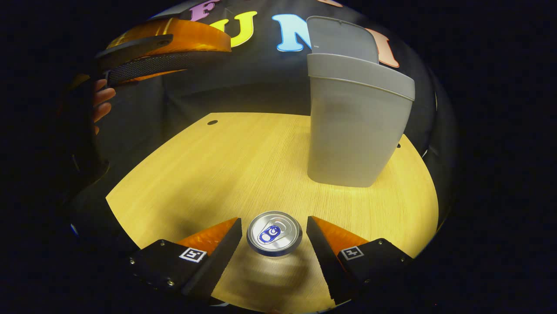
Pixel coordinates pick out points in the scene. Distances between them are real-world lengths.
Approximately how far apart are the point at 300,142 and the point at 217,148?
26.5 centimetres

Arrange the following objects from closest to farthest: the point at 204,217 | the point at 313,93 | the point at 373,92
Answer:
the point at 373,92 → the point at 313,93 → the point at 204,217

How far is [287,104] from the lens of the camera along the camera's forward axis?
59.7cm

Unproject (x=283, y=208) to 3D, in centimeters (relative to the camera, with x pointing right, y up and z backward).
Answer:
(1.7, -10.6, -25.3)

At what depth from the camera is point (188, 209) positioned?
254 mm

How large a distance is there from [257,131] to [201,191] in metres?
0.302

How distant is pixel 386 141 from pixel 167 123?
3.437ft

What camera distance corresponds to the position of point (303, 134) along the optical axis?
455 mm

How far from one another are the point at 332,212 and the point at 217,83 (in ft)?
2.481

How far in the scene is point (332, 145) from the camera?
0.228 metres

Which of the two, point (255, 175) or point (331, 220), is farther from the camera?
point (255, 175)

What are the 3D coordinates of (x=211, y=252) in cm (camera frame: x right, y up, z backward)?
(-4.7, -7.8, -7.3)

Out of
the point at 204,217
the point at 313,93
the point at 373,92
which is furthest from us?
the point at 204,217

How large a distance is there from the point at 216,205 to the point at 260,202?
9.5 centimetres

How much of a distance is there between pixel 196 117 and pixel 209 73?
12.40 inches

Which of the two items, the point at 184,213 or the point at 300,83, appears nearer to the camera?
the point at 184,213

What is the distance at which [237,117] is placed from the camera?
0.611 meters

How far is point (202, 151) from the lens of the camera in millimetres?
423

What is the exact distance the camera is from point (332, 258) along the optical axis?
0.068m

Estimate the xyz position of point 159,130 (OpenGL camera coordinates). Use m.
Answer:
(-0.767, 0.227, -0.665)

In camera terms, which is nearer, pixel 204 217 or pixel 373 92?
pixel 373 92

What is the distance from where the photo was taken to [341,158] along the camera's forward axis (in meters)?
0.241

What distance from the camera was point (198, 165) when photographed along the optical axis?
37.0cm
